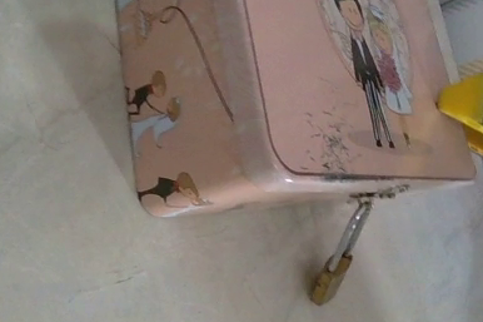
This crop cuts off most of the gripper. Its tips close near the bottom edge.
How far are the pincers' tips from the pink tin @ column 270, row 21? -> about 0.143 metres
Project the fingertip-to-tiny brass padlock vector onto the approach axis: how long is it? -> about 0.167 metres
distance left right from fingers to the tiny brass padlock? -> right by 0.059 metres
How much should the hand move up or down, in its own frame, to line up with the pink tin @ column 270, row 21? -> up by 0.024 metres
